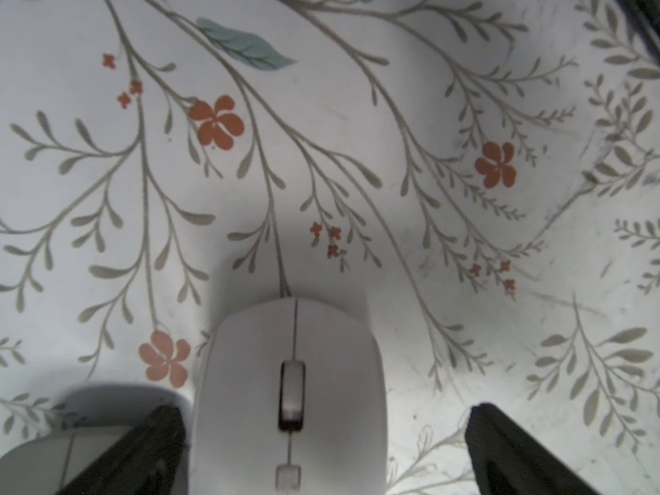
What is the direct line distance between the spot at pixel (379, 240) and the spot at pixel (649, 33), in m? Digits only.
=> 0.101
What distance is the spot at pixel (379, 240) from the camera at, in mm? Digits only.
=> 103
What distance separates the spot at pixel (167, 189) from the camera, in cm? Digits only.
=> 9.6
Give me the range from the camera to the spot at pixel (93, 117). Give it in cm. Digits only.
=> 9.1
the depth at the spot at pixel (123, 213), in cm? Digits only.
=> 9.6
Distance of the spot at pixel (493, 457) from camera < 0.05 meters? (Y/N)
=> N.
